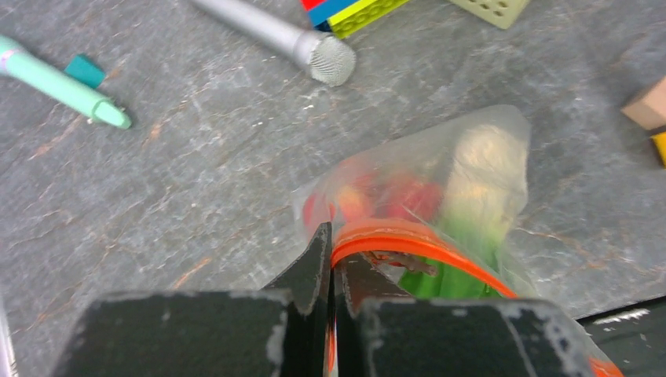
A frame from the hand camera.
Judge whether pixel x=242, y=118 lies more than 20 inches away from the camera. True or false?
False.
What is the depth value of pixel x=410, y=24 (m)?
0.360 meters.
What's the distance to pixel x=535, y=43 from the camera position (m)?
0.336 meters.
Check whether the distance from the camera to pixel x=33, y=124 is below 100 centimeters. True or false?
True.
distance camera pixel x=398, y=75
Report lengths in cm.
35.8 centimeters.
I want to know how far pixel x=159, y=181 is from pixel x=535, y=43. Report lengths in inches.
17.1 inches.
